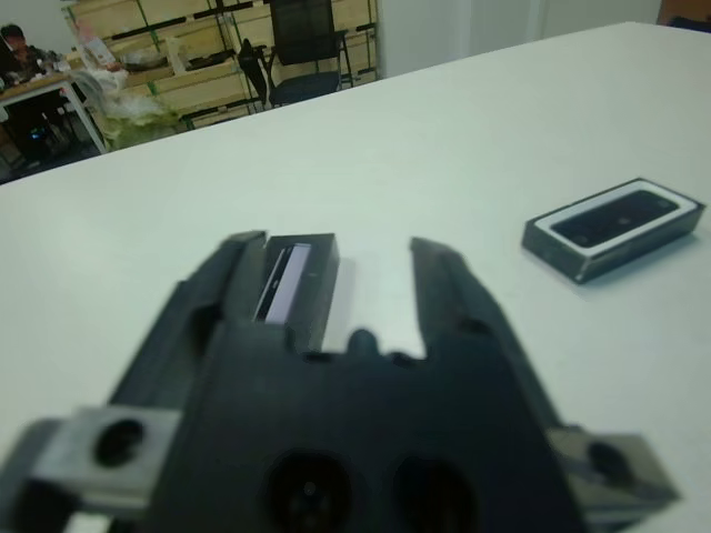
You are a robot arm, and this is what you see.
The spot at 366,121 and the spot at 318,190: which one is nearer to the camera?

The spot at 318,190.

Could you work out the distance between the spot at 71,18 and the spot at 489,31?

About 3092mm.

How much distance separates the camera from the spot at 359,229?

About 296mm.

Estimate how far from the lens the spot at 489,31 is.

About 2528mm.

Does the spot at 71,18 lie beyond 1200mm of the camera?

Yes.

Tell me how far into the scene the spot at 158,380 sits, measured from the camera.

About 60mm.

